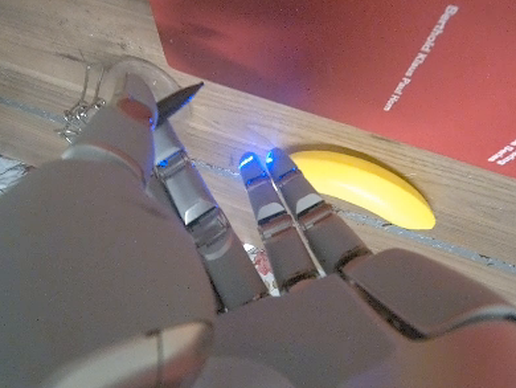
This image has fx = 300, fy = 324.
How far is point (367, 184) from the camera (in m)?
0.252
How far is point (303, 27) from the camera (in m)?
0.138
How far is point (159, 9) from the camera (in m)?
0.156
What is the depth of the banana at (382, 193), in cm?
26.8
